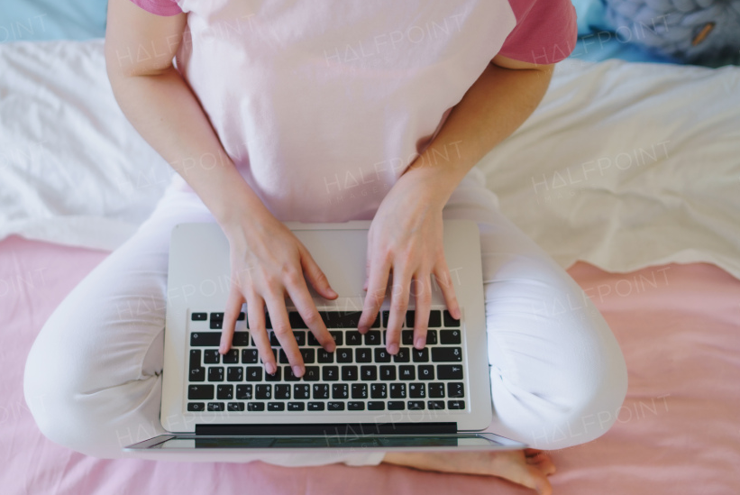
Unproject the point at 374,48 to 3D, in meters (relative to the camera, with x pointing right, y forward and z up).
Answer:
(0.00, 0.68, 0.20)

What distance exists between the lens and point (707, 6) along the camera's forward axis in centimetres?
118

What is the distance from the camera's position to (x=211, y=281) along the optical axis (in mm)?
784

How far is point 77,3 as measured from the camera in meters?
1.27

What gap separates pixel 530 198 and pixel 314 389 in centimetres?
54

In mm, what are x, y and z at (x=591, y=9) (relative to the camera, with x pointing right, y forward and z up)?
(391, 1246, 423)

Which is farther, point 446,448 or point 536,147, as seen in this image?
point 536,147

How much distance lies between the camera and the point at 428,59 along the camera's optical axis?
697mm

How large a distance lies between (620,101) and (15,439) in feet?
3.57

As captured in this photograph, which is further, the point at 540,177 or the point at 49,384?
the point at 540,177

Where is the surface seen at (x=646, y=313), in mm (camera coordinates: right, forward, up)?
(424, 1083, -102)

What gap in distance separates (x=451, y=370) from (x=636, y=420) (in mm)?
376

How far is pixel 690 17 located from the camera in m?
1.18

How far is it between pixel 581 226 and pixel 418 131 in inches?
17.6

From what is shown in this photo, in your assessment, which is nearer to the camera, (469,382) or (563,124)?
(469,382)

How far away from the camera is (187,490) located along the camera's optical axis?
2.98 feet

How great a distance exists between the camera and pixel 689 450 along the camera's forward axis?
39.0 inches

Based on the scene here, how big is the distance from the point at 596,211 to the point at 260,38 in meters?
0.68

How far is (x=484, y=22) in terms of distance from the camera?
68 cm

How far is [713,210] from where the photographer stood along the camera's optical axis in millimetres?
1145

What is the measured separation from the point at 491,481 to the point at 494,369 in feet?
0.76
